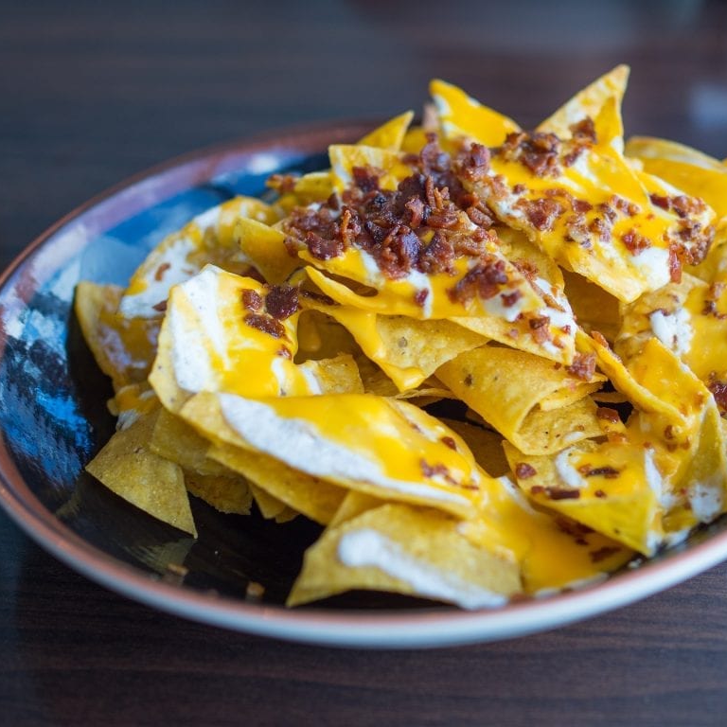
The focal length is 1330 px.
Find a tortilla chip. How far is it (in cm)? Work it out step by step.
Location: (404, 560)
Opposite edges: (305, 553), (517, 568)
Size in the image = sqrt((517 - 305)^2 + (568 - 553)^2) = 213 px
True size: about 5.0 cm
Distance from the camera = focal length * true size / size in the image = 1330 * 5.0 / 213 = 31.2 cm
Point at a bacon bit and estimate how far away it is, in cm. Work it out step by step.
Location: (480, 282)
Opposite edges: (450, 298), (505, 268)
Size in the image = sqrt((505 - 450)^2 + (298 - 268)^2) = 63 px
True size: about 1.7 cm
Distance from the camera = focal length * true size / size in the image = 1330 * 1.7 / 63 = 35.9 cm
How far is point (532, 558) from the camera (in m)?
0.32
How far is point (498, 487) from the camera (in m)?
0.34
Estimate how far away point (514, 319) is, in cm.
35.3
